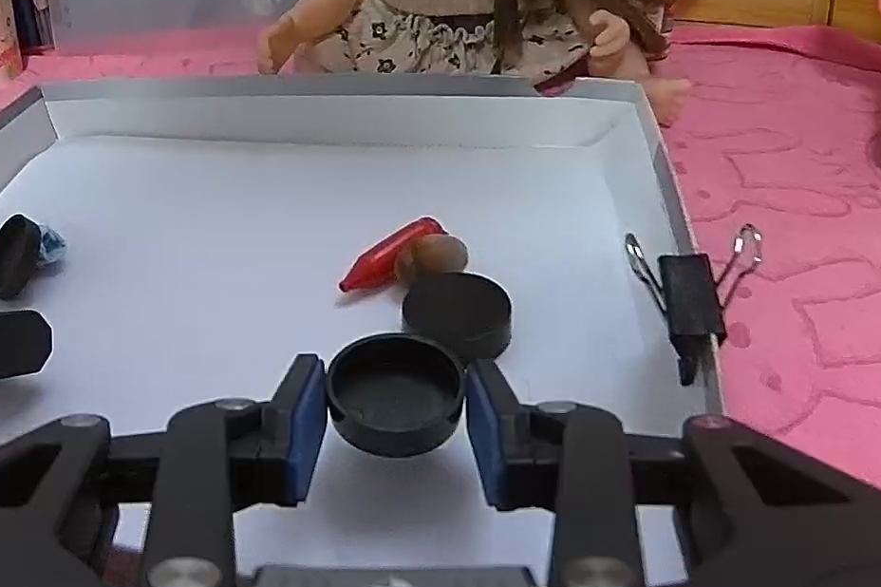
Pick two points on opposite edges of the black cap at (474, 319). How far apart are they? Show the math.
Physical span ≈ 3.5 cm
Edge pixels: (413, 284), (510, 340)
Apparent span = sqrt((510 - 413)^2 + (340 - 284)^2) = 112 px
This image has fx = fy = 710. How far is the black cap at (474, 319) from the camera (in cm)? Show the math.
Depth = focal length * physical span / apparent span = 710 * 3.5 / 112 = 22.2 cm
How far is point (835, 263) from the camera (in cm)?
23.2
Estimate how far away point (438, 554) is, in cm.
15.6
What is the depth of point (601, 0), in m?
0.318
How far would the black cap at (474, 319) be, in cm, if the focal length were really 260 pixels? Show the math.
Depth = focal length * physical span / apparent span = 260 * 3.5 / 112 = 8.1 cm
